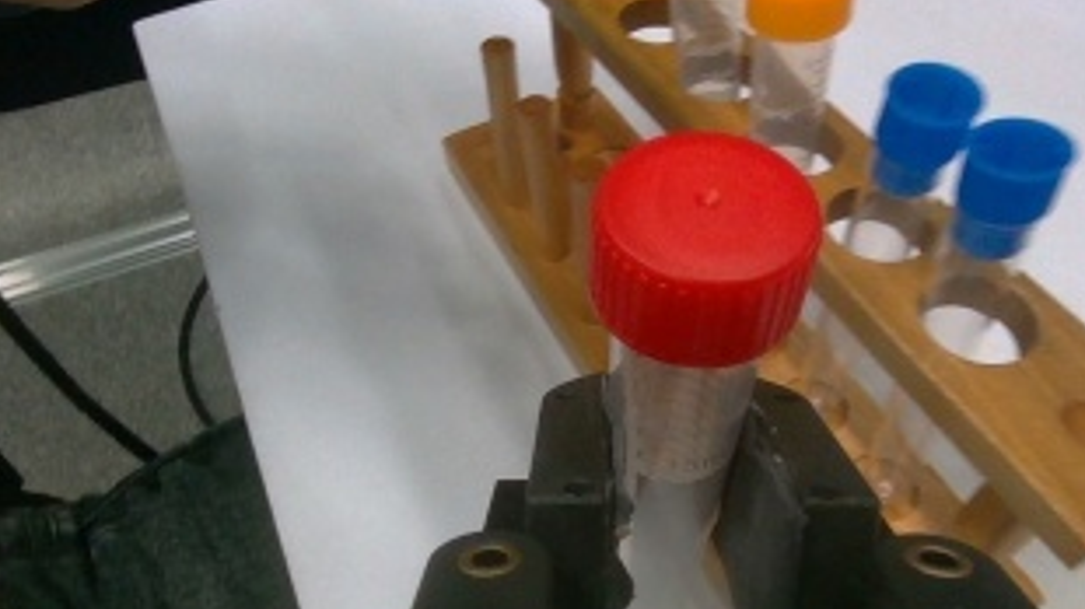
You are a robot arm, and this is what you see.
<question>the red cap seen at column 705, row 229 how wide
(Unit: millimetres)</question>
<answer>16mm, roughly.</answer>
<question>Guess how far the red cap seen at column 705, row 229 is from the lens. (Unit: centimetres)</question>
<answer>Approximately 5.4cm.</answer>
